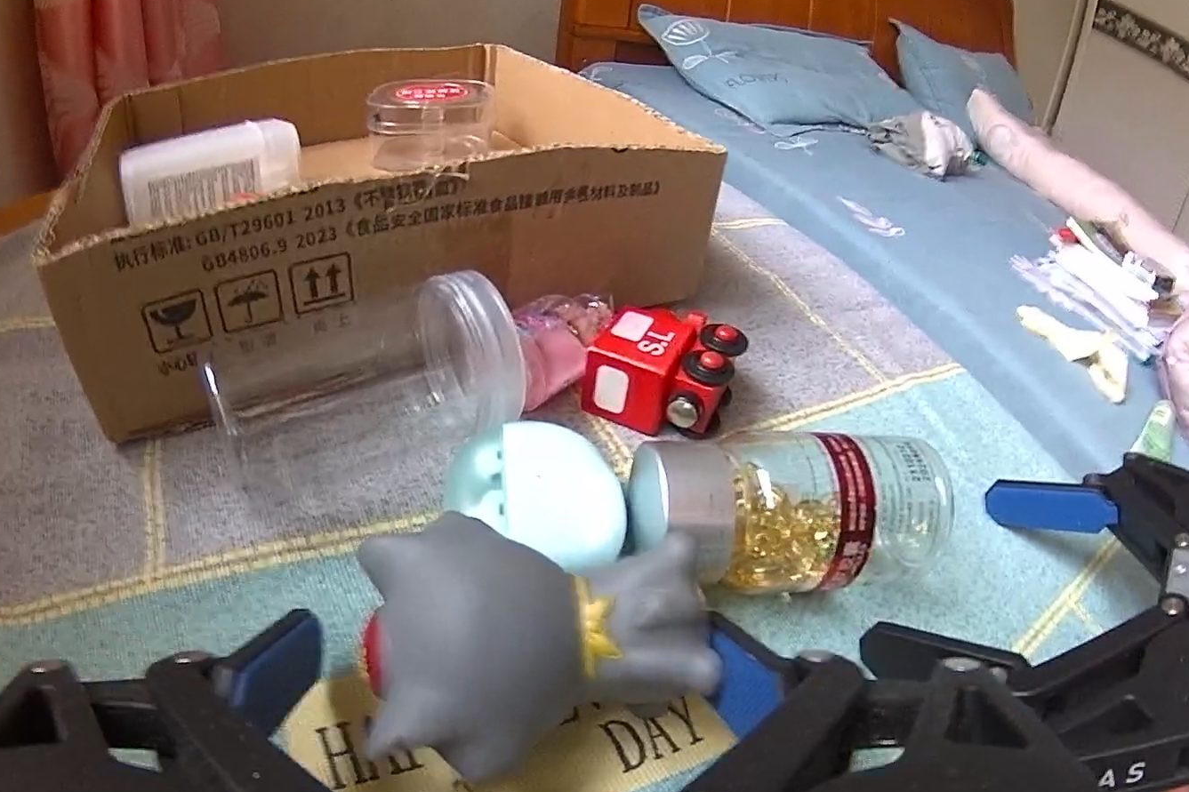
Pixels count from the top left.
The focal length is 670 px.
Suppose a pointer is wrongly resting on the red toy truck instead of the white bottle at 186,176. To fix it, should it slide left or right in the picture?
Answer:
Left.
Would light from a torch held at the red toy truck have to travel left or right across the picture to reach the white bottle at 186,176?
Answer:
Left.
